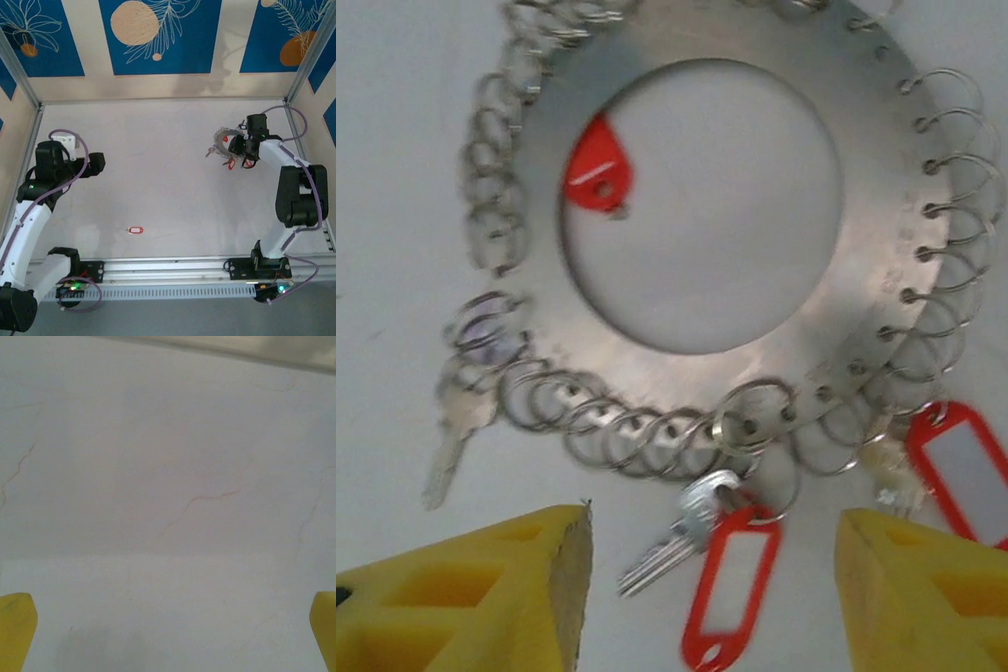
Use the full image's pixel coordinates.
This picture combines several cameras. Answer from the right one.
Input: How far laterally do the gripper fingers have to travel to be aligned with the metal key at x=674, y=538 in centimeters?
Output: Maybe 1.1 cm to the left.
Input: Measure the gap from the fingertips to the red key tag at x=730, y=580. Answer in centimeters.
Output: About 7.3 cm from the red key tag at x=730, y=580.
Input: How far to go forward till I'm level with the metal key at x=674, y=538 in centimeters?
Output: Around 4.9 cm to go.
